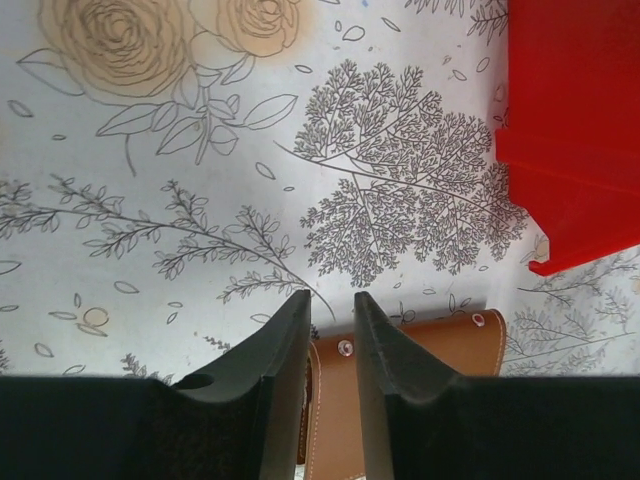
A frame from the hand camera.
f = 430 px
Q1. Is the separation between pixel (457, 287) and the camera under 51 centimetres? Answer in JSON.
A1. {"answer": true}

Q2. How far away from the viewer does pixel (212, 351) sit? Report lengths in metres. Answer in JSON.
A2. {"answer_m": 0.170}

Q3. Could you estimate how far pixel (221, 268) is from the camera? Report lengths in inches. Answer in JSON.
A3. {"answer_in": 6.3}

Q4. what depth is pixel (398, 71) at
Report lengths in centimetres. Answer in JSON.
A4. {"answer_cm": 16.0}

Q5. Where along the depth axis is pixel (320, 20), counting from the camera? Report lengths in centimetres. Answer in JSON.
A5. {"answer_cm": 14.4}

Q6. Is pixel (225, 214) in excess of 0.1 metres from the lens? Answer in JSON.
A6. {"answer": true}

